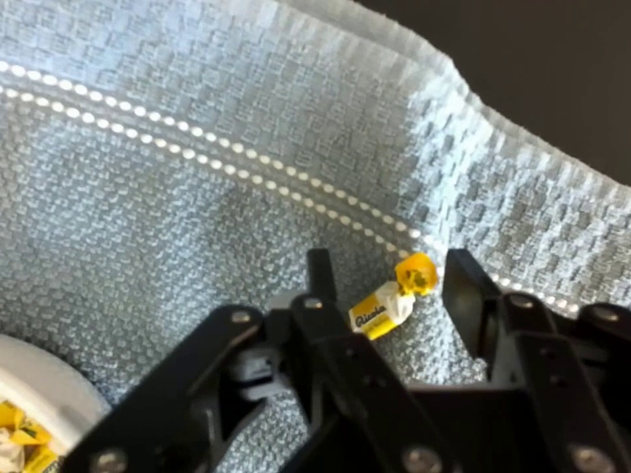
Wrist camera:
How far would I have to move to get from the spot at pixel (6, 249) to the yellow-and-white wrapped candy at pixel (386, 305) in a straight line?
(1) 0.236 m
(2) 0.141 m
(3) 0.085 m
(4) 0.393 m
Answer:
(2) 0.141 m
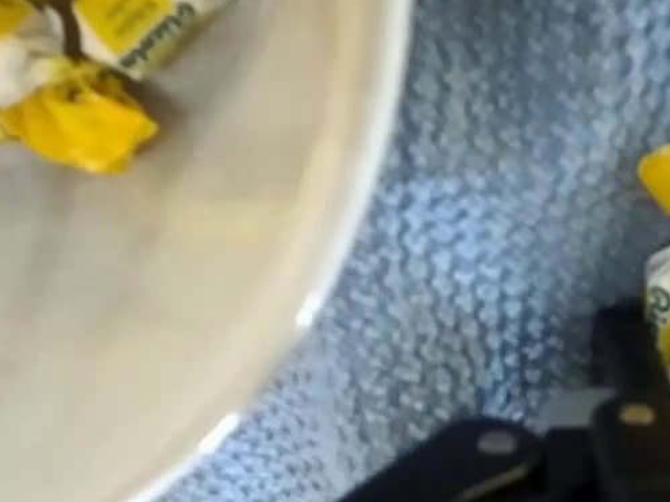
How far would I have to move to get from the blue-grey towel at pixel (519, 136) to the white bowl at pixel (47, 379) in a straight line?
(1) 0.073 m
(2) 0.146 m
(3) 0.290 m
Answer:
(1) 0.073 m
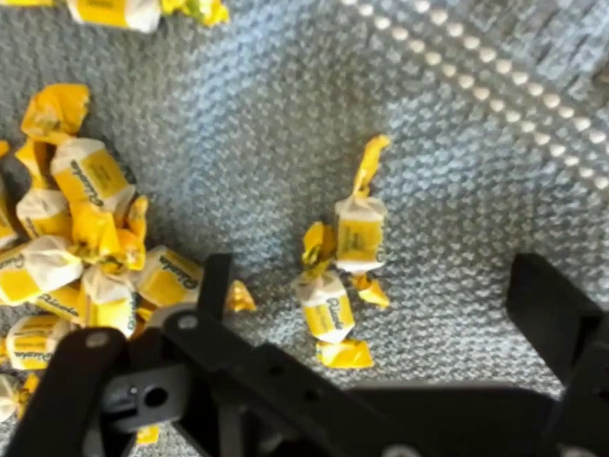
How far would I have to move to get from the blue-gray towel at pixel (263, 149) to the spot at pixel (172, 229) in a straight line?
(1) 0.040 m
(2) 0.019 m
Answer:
(1) 0.040 m
